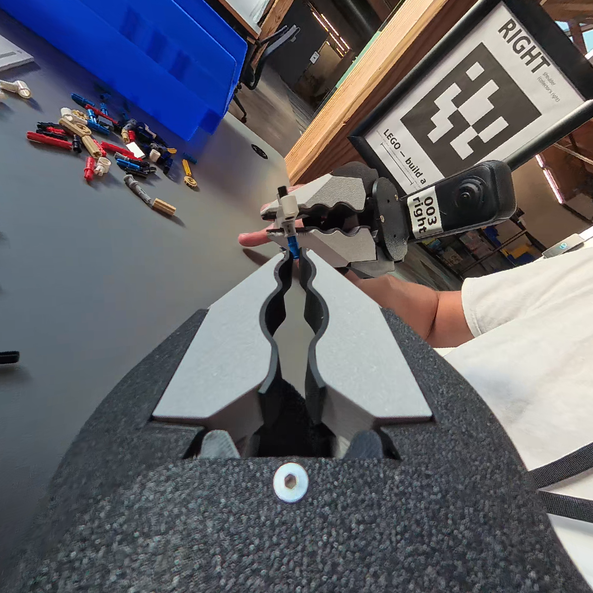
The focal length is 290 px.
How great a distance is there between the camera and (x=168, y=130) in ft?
1.02

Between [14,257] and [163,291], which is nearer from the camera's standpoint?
[14,257]

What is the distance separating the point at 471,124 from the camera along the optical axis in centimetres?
47.1

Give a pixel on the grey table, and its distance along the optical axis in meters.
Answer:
(102, 275), 0.162 meters

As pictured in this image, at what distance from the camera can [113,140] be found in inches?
9.30

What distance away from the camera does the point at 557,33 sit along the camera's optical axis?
0.39 m

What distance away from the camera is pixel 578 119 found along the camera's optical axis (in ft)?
1.35

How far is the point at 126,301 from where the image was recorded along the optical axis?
0.533 ft

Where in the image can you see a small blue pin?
[292, 246]

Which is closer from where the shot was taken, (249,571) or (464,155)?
(249,571)

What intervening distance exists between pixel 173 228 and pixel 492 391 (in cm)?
34.6

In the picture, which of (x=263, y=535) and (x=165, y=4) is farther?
(x=165, y=4)

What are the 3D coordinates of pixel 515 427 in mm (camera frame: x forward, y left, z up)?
(277, -206, -122)

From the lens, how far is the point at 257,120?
3346 millimetres

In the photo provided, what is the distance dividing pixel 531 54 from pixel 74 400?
26.39 inches

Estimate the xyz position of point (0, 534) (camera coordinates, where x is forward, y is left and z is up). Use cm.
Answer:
(9.2, 9.2, -7.3)

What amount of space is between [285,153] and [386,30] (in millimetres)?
2828

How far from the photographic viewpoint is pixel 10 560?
9.0cm

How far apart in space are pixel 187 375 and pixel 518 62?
63.3cm
